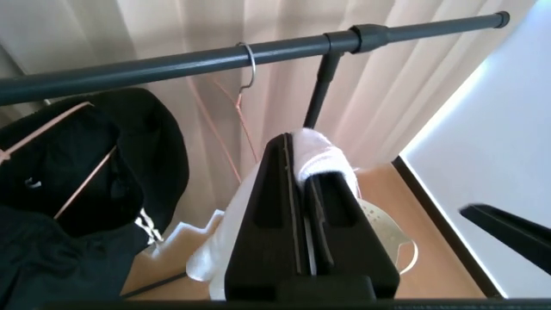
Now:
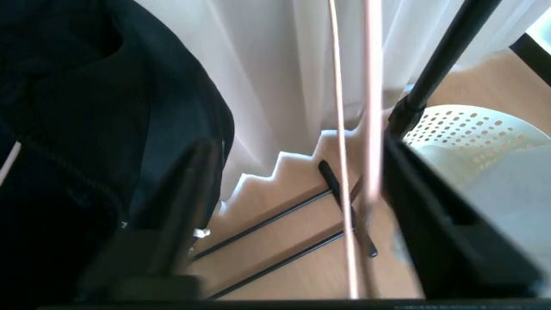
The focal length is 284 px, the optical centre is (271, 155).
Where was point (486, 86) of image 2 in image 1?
[376, 188]
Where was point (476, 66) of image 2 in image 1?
[371, 173]
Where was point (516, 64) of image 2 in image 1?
[396, 176]
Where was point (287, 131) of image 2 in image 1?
[223, 195]
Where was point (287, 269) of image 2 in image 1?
out of view
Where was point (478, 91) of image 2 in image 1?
[370, 191]
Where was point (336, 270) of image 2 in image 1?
out of view
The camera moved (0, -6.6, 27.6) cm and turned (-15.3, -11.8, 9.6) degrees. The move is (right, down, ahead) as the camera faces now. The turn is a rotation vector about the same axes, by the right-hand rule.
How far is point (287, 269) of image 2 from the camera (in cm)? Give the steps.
Same point in image 1: out of view, so can't triangulate
Estimated depth ≈ 110.4 cm
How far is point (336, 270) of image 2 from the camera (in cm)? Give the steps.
Same point in image 1: out of view, so can't triangulate
Estimated depth ≈ 107.6 cm
